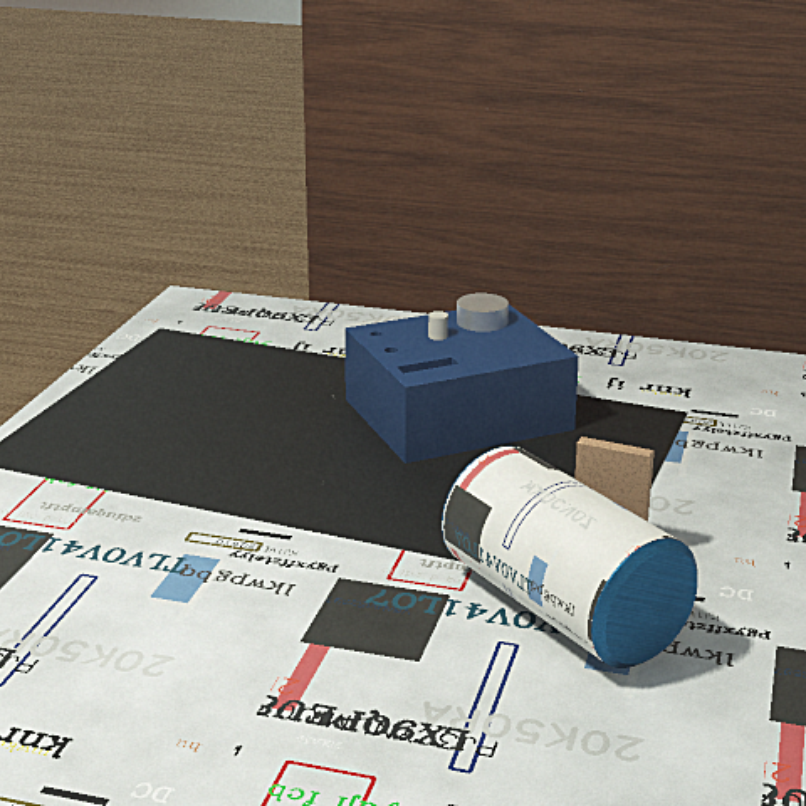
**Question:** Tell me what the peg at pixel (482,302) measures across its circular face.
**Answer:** around 0.033m

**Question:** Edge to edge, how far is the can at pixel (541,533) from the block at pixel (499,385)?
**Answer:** around 0.108m

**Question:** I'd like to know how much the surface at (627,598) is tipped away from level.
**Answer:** around 90 deg

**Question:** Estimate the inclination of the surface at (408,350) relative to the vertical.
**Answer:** around 90 deg

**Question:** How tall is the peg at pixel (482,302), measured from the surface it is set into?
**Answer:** around 0.013m

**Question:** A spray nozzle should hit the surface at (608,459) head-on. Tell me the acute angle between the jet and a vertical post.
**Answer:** around 90 deg

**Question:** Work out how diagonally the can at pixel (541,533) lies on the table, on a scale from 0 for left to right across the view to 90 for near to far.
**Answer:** around 55 deg

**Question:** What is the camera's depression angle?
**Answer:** around 25 deg

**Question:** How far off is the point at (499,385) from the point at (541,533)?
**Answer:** around 0.202m

